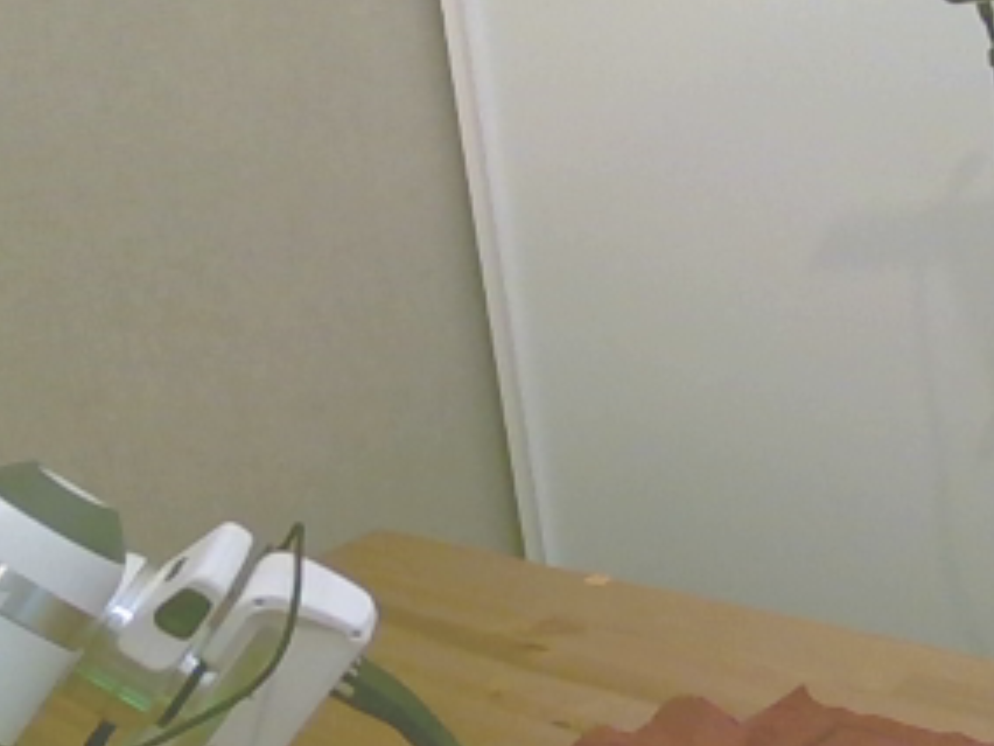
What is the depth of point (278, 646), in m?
0.764
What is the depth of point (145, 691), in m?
0.749
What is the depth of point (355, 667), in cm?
78.3
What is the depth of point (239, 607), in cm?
74.6
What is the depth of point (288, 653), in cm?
76.5
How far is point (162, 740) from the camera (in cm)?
79.0
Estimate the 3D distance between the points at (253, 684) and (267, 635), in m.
0.032
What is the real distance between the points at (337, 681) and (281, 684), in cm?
3.1
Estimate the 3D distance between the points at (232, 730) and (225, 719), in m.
0.008
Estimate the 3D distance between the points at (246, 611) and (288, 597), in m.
0.025
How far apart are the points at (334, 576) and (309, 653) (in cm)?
4.5
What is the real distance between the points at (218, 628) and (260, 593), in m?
0.032
